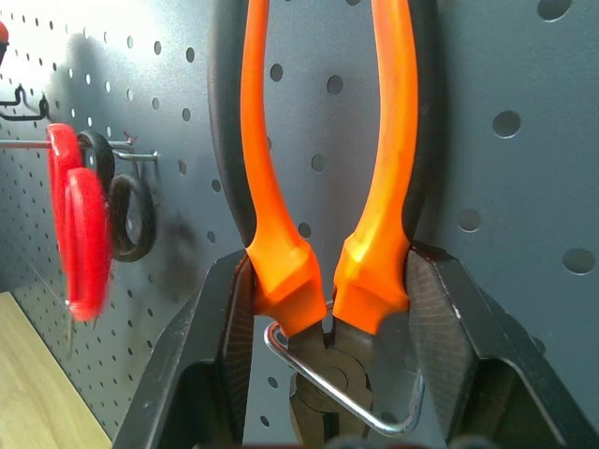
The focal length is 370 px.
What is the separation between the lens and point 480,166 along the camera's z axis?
0.316 feet

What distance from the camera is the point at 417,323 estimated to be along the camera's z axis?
0.083 meters

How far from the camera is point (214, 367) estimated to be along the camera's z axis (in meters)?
0.061

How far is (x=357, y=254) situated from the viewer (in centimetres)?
8.2

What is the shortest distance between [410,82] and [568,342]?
0.079 metres

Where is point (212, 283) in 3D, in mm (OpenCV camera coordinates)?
(-17, 12, 76)

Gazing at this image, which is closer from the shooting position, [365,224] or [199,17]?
[365,224]

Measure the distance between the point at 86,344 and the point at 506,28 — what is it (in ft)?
1.107

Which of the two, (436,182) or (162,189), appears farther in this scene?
(162,189)

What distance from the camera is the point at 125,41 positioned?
0.173m

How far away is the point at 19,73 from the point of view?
0.268 metres

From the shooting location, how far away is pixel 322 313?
0.299 ft

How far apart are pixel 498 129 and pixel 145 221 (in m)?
0.157

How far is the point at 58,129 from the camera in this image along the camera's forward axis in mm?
151

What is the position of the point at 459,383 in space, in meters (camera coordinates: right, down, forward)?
(0.029, 0.028, 0.064)

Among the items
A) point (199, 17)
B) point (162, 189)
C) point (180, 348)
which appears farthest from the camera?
point (162, 189)

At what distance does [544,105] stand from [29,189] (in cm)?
36.4

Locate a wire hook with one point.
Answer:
(345, 398)
